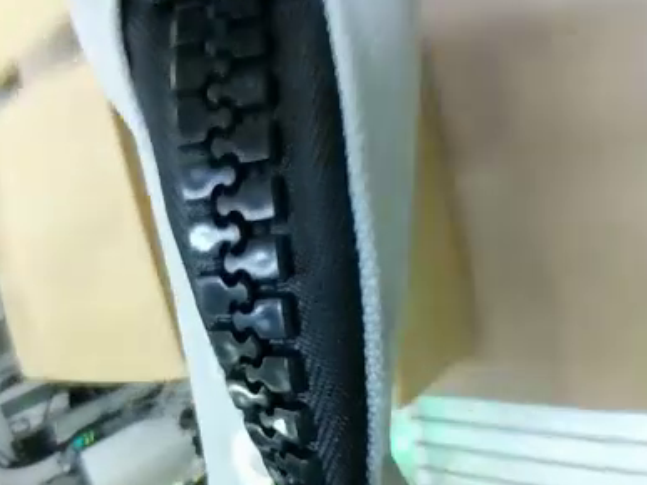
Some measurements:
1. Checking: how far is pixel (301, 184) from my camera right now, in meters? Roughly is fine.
Roughly 0.08 meters from the viewpoint.
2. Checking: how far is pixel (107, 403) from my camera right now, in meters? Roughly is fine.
Roughly 2.05 meters from the viewpoint.
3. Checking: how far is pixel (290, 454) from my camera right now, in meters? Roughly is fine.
Roughly 0.09 meters from the viewpoint.
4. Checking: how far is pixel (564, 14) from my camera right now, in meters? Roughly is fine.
Roughly 0.28 meters from the viewpoint.
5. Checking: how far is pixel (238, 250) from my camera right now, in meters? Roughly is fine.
Roughly 0.08 meters from the viewpoint.
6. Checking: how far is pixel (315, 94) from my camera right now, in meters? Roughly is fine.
Roughly 0.08 meters from the viewpoint.
